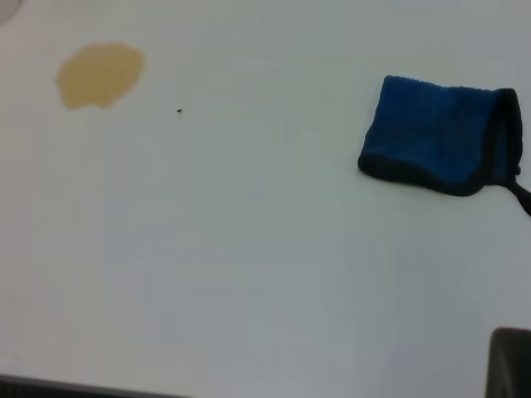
Compute the depth of the blue rag at 446,139 in camera coordinates. Answer: 57.2 cm
Before I do anything, I need to know how wide the tea stain at 100,72 is. Answer: 7.4 cm
